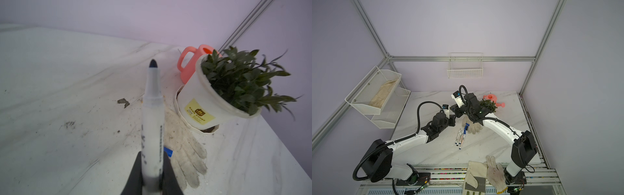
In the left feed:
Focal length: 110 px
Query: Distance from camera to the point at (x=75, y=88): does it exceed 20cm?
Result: Yes.
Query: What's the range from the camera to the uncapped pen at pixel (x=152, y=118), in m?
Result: Estimated at 0.058m.
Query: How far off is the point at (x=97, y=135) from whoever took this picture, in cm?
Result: It's roughly 23.4cm from the lens.
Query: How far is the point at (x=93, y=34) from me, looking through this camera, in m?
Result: I'd say 0.388m.
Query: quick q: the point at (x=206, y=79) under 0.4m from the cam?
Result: Yes.
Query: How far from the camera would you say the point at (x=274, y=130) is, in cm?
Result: The depth is 49.3cm.
